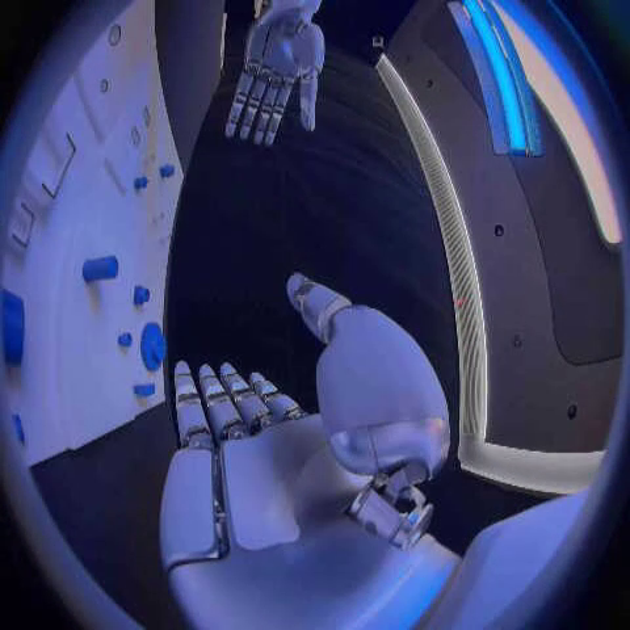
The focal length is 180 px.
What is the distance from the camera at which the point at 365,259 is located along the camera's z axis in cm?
74.2

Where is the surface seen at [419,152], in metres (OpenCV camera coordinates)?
(0.875, -1.038, 1.032)

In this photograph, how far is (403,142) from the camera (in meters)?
1.021

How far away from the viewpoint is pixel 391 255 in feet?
2.587

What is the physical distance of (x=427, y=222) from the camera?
921 mm

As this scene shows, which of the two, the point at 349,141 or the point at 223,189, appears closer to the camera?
the point at 223,189

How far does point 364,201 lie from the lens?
2.609 feet

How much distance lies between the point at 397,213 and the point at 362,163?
0.301 meters

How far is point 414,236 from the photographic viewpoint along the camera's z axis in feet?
2.818

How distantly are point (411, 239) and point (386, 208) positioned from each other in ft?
0.643

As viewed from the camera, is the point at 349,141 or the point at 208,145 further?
the point at 349,141

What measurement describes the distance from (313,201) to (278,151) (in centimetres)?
29.0

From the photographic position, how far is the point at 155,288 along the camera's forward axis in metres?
0.227

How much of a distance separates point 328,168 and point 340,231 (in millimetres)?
305

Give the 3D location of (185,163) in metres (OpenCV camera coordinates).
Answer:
(-0.287, -0.278, 0.290)

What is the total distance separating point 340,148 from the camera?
0.818 meters

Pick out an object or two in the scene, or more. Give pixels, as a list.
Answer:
- palm (251, 460)
